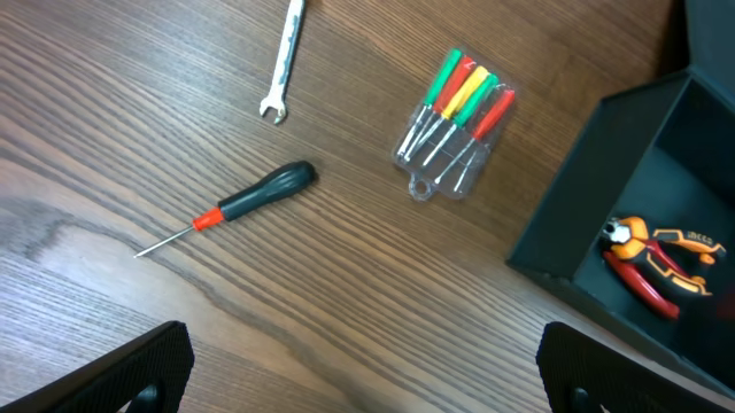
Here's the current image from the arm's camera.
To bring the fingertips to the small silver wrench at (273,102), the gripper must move 7 cm to the left, 2 cm up and 23 cm forward.
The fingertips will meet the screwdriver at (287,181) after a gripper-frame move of 6 cm to the left, 3 cm down and 19 cm forward.
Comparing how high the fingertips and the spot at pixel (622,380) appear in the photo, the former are higher.
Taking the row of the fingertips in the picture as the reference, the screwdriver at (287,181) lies above it.
